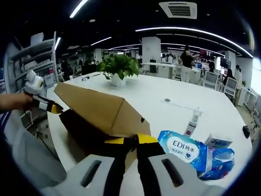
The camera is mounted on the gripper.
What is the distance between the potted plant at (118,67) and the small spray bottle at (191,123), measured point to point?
604 millimetres
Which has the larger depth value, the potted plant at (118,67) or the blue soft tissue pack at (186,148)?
the potted plant
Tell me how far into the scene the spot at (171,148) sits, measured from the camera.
178 millimetres
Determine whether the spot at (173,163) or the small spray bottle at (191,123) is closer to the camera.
the spot at (173,163)
